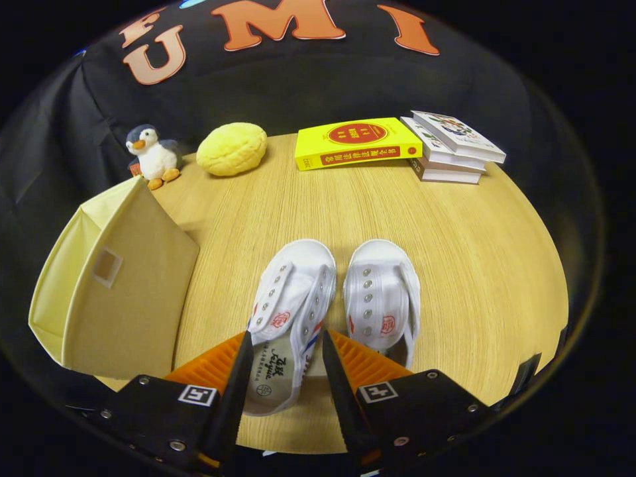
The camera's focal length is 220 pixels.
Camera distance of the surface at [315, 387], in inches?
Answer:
7.0 inches
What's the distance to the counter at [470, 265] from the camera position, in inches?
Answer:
10.4 inches
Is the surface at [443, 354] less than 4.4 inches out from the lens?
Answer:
no
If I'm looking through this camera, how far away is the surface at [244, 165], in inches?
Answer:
16.2 inches
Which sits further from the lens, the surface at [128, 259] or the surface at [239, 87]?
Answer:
the surface at [239, 87]
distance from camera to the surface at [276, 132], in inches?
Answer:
24.5 inches
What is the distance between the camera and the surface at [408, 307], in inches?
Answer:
7.3 inches
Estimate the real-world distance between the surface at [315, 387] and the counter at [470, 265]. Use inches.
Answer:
10.9 inches
